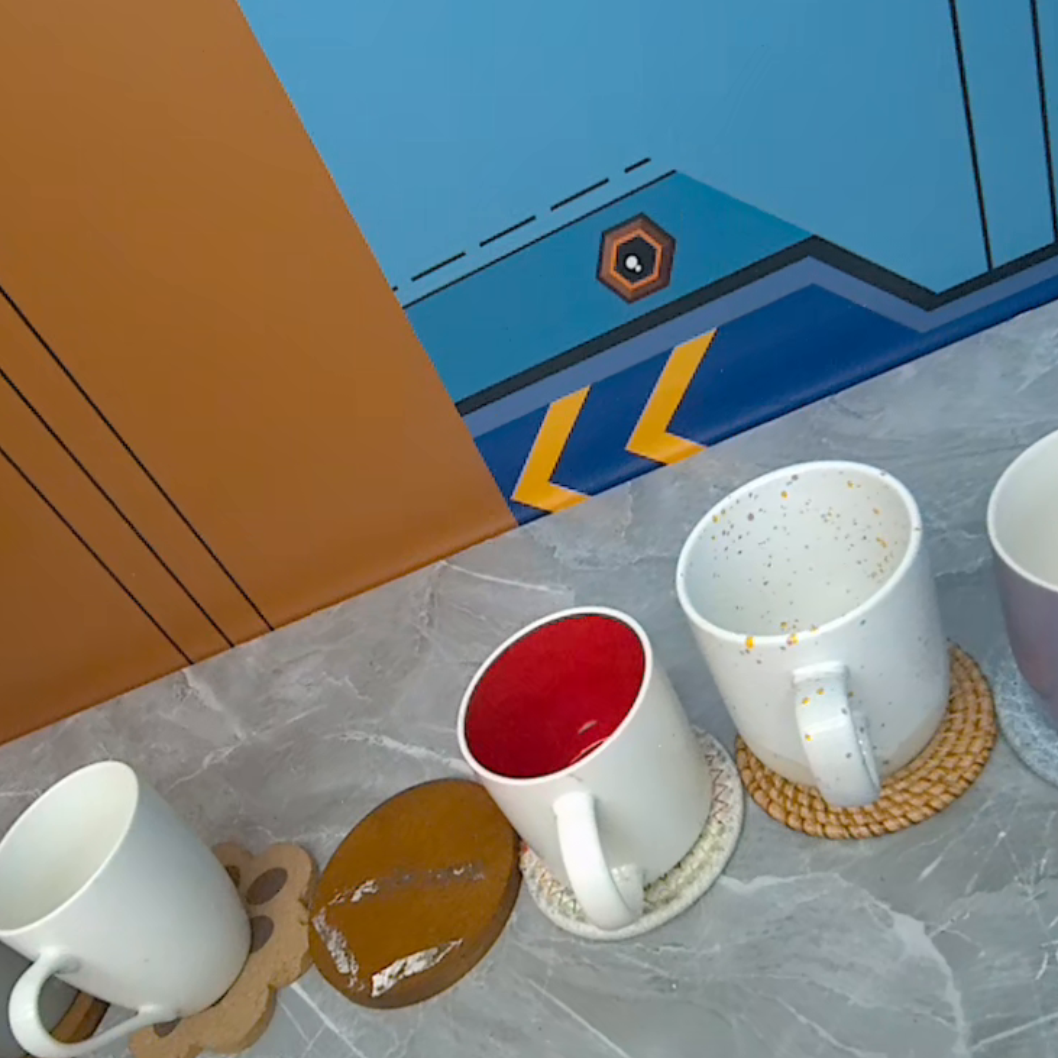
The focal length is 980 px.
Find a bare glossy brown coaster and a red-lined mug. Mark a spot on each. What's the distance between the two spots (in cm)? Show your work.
Bare glossy brown coaster: pixel (419, 885), depth ≈ 45.3 cm
Red-lined mug: pixel (602, 795), depth ≈ 35.8 cm
Gap across the image ≈ 9.6 cm
Depth gap = 45.3 − 35.8 = 9.5 cm
Straight-line distance = √(gap across the image² + depth gap²) = √(9.6² + 9.5²) = 13.5 cm
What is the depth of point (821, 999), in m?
0.349
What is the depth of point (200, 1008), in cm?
45.9
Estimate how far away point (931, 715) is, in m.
0.369
